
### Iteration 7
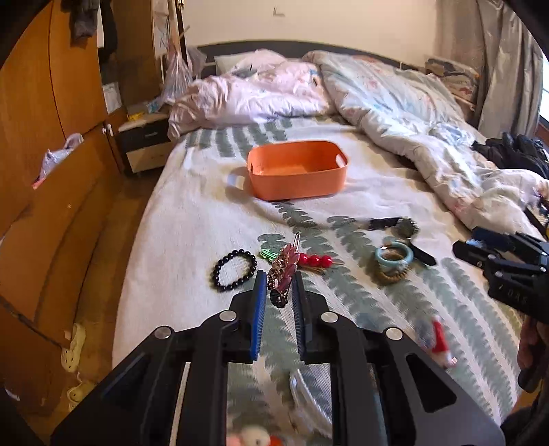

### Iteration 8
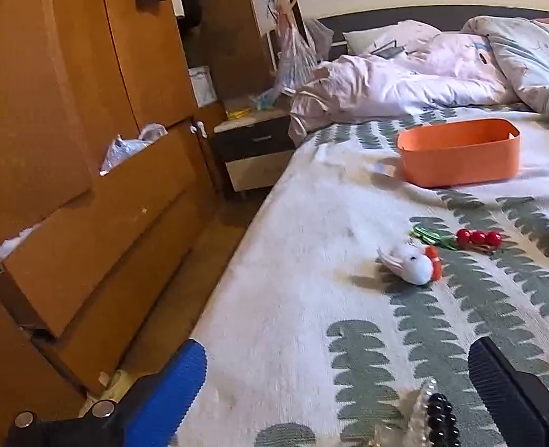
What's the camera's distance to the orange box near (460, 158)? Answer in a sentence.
The range from the camera to the orange box near (460, 158) is 40.3 centimeters.
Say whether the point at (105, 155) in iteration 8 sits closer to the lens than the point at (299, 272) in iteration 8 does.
no
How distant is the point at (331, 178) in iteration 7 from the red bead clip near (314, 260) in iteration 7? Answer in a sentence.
Measured point to point, the red bead clip near (314, 260) in iteration 7 and the point at (331, 178) in iteration 7 are 16.6 centimeters apart.
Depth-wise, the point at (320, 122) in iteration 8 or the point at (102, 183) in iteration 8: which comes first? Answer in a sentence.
Depth-wise, of the point at (320, 122) in iteration 8 and the point at (102, 183) in iteration 8, the nearer is the point at (102, 183) in iteration 8.
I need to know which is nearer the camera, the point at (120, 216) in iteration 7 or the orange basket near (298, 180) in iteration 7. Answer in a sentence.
Of the point at (120, 216) in iteration 7 and the orange basket near (298, 180) in iteration 7, the camera is closer to the orange basket near (298, 180) in iteration 7.
